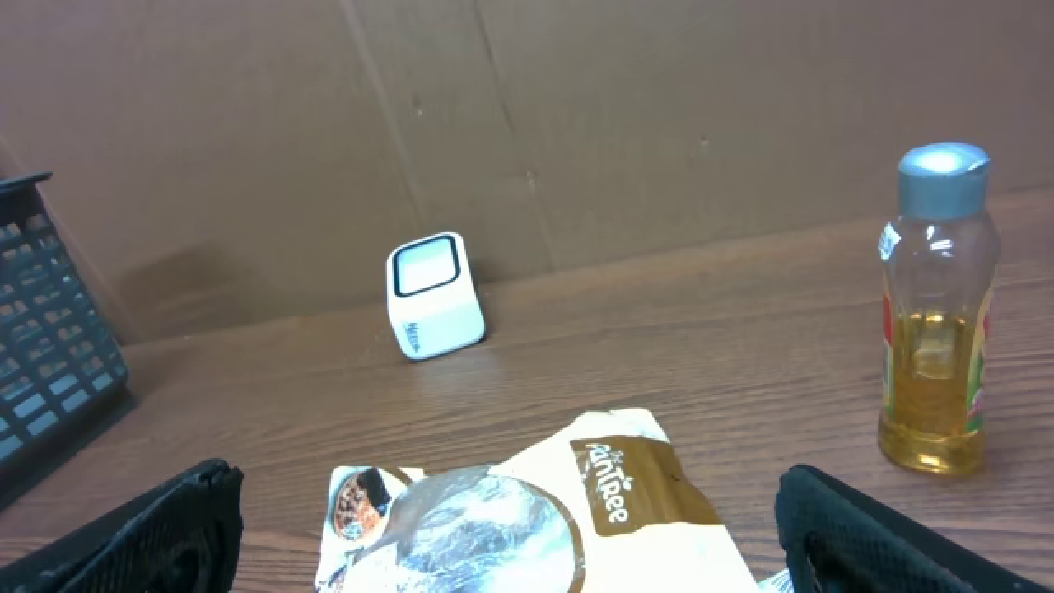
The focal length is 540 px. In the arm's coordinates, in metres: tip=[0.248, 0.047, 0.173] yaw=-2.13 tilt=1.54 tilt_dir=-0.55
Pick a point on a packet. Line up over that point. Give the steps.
Packet: at (583, 518)
Where the gripper would land: below the picture
Gap right in the picture ~ -0.013 m
Gap up in the picture ~ 0.126 m
Picture right, in the arm's axes = (cos(yaw), sin(yaw)) = (cos(-2.13), sin(-2.13)) = (-0.531, -0.848)
Picture up, in the arm's axes = (-sin(yaw), cos(yaw)) = (0.848, -0.531)
Move = gap right * picture right + gap up * picture up = -0.013 * (-0.531, -0.848) + 0.126 * (0.848, -0.531) = (0.114, -0.056) m
New position = tip + move = (0.248, 0.047) + (0.114, -0.056) = (0.362, -0.009) m
Length of the move = sqrt(0.114**2 + (-0.056)**2) = 0.127 m
Already lined up (within 0.02 m)? 0.127 >= 0.02, so no
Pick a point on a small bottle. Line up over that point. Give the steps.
Small bottle: at (939, 244)
Where the gripper would land: below the picture
Gap right in the picture ~ 0.172 m
Gap up in the picture ~ 0.150 m
Picture right, in the arm's axes = (cos(yaw), sin(yaw)) = (cos(-2.13), sin(-2.13)) = (-0.531, -0.848)
Picture up, in the arm's axes = (-sin(yaw), cos(yaw)) = (0.848, -0.531)
Move = gap right * picture right + gap up * picture up = 0.172 * (-0.531, -0.848) + 0.150 * (0.848, -0.531) = (0.036, -0.226) m
New position = tip + move = (0.248, 0.047) + (0.036, -0.226) = (0.284, -0.179) m
Length of the move = sqrt(0.036**2 + (-0.226)**2) = 0.229 m
Already lined up (within 0.02 m)? 0.229 >= 0.02, so no
